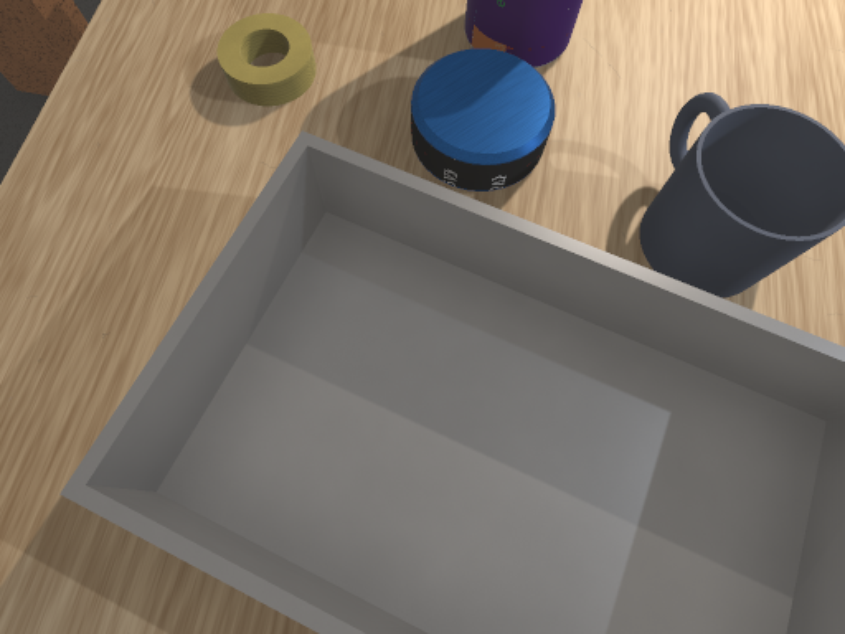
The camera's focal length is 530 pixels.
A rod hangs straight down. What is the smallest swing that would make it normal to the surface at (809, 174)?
89°
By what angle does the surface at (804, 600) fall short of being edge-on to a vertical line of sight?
0°
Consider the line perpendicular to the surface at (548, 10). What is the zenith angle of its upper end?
90°
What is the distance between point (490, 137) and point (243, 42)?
18 cm
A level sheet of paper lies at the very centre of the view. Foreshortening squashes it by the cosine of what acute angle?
20°
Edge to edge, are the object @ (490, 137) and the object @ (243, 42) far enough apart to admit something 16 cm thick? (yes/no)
no
